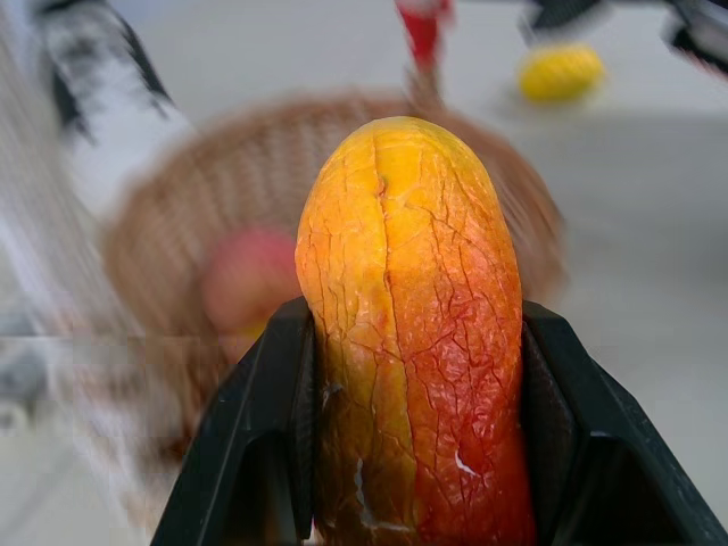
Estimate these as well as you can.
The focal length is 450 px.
Question: Looking at this photo, is the surface at (394, 336) farther from the camera than the surface at (107, 102)?
Answer: no

Question: Looking at this photo, is the surface at (432, 263) farther from the camera than the surface at (436, 24)?
Answer: no

Question: Looking at this photo, is the surface at (250, 203) farther from the camera than the surface at (347, 261)?
Answer: yes

Question: What distance separates the surface at (362, 344) from the camera?
Answer: 7.1cm

Question: The surface at (432, 263) is how far from the surface at (436, 24)?
Answer: 17.5cm

